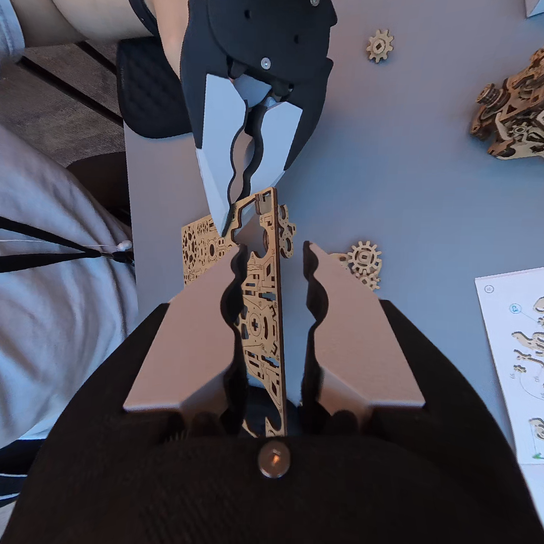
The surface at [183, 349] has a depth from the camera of 7.8 centimeters.
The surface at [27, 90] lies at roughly 139.2 centimeters from the camera.
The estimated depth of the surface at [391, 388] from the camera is 6.6 centimeters.
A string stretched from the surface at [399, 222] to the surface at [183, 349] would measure 22.3 centimeters.
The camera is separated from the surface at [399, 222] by 23.9 centimeters.
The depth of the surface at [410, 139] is 23.4 centimeters.
